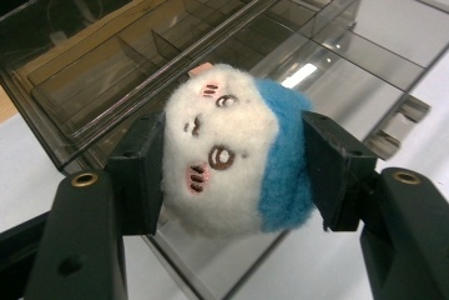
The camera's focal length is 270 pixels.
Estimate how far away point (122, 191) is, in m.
0.076
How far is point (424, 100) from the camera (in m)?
0.218
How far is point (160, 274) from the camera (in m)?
0.177
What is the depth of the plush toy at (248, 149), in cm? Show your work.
True size ≈ 4.9 cm
Edge pixels: (164, 151), (304, 148)
Size in the image = √((304 - 164)² + (151 - 148)²) = 140 px
Depth = focal length × true size / size in the image = 270 × 4.9 / 140 = 9.4 cm
